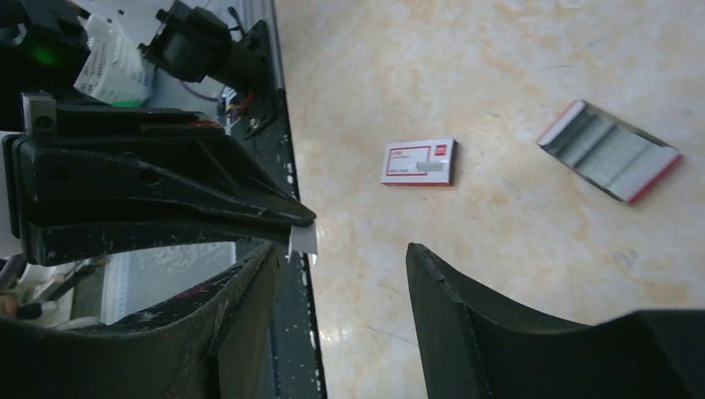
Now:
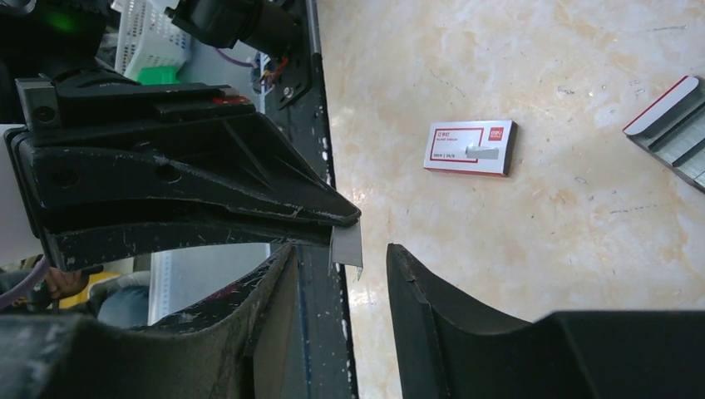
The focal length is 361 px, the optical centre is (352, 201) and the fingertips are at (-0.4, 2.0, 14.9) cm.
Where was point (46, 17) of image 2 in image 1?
[31, 51]
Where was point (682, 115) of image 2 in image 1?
[576, 130]
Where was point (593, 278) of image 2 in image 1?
[524, 264]
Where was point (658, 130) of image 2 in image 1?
[561, 141]
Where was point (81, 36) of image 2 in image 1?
[61, 69]
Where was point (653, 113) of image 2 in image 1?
[556, 129]
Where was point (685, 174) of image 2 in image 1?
[583, 174]
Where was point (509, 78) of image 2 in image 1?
[448, 106]
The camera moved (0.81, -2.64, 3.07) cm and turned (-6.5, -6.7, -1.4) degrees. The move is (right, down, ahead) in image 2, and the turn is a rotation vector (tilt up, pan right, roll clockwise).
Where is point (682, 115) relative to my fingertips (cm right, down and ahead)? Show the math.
In image 1: (576, 130)
Lens distortion: small
Corrected for the turn = (576, 130) rotated by (6.5, 6.7, 1.4) degrees = (650, 85)
Disparity in x = 650 - 682 = -32 px
Pixels from centre = 650 - 352 = 298 px
Depth = (focal length · move right - pixels from centre · move ahead) / disparity = (361 · 0.81 - 298 · 3.07) / (-32) = (292.41 - 914.86) / (-32) = -622.45 / (-32) = 19.5 cm
Right of the camera ≈ 18.1 cm
Down from the camera ≈ -4.7 cm
From the fingertips = (right, down, depth) - fingertips = (18.1, -4.7, 19.5) - (-0.4, 2.0, 14.9) = (18.5, -6.7, 4.6) cm
Would the fingertips close on that exact spot? no
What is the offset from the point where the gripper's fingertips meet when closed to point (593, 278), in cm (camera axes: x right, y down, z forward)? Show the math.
In image 1: (524, 264)
Lens distortion: small
Corrected for the turn = (524, 264) rotated by (6.5, 6.7, 1.4) degrees = (575, 230)
Disparity in y = 230 - 278 = -48 px
Pixels from centre = 230 - 201 = 29 px
Depth = (focal length · move down - pixels from centre · move ahead) / disparity = (361 · (-2.64) - 29 · 3.07) / (-48) = (-953.04 - 89.03) / (-48) = -1042.07 / (-48) = 21.7 cm
Right of the camera ≈ 14.7 cm
Down from the camera ≈ 4.7 cm
From the fingertips = (right, down, depth) - fingertips = (14.7, 4.7, 21.7) - (-0.4, 2.0, 14.9) = (15.1, 2.7, 6.8) cm
Would the fingertips close on that exact spot? no
